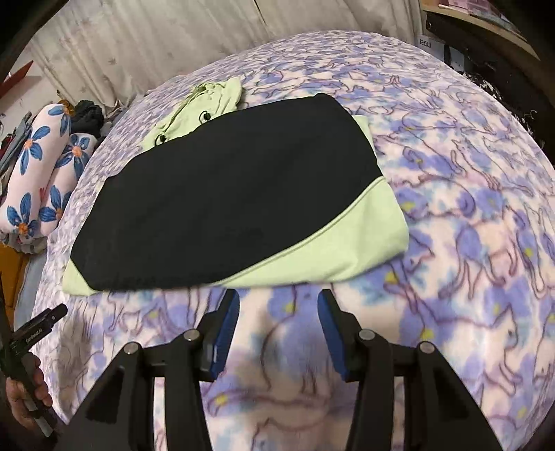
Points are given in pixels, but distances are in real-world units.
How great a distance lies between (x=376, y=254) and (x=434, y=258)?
2.26 inches

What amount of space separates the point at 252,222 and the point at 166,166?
0.742 feet

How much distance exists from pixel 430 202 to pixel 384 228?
8.0 cm

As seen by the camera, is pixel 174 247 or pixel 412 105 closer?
pixel 174 247

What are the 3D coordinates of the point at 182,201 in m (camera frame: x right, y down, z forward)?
(-0.127, -0.049, 0.258)

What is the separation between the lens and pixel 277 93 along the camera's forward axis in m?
0.367

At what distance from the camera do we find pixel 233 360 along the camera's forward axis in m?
0.150

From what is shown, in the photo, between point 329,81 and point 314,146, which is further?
point 329,81

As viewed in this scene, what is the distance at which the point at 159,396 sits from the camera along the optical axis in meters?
0.141

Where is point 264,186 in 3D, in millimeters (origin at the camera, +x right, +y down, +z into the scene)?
(-14, -55, 216)

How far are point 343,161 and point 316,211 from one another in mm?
67

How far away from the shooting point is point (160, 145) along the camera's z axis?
0.356 metres

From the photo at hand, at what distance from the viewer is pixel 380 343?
69mm

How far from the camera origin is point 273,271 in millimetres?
174

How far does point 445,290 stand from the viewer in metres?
0.127

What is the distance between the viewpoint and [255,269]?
7.05 inches

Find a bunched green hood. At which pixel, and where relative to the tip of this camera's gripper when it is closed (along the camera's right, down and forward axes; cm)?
(208,101), offset (-16.9, -36.7, 28.2)

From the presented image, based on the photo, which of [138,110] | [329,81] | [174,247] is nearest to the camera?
[174,247]
